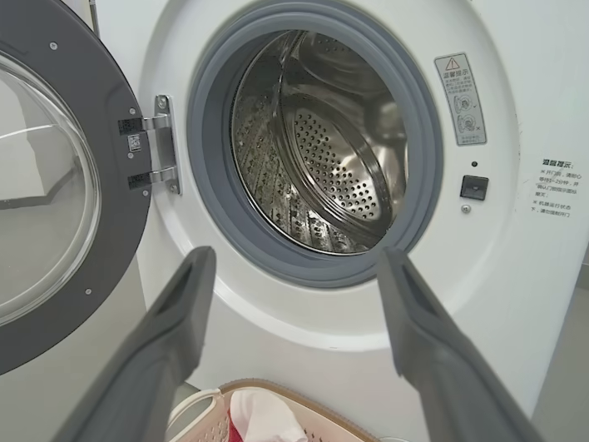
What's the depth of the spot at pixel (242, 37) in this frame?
48 cm.

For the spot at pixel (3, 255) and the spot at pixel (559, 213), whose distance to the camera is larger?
The spot at pixel (3, 255).

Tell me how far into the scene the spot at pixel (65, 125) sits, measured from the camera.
47 cm.

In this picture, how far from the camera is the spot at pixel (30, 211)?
47 cm.

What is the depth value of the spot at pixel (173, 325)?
8 cm.

